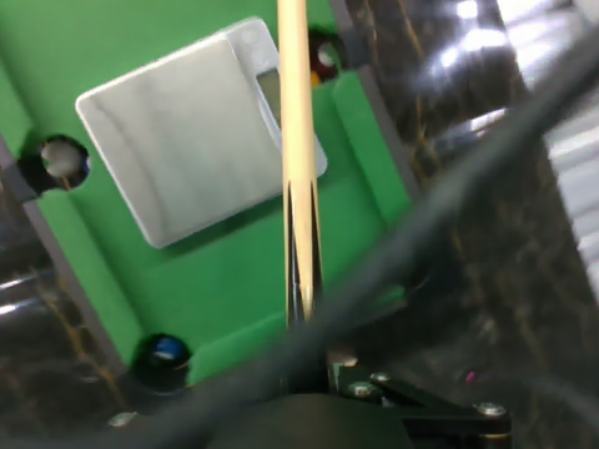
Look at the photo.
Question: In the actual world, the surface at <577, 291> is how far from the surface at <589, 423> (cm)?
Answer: 11.6

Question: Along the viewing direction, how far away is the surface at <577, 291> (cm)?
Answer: 44.4

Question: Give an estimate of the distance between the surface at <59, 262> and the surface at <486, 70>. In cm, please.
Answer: 32.5

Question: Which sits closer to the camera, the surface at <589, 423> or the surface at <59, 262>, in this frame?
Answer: surface at <59, 262>

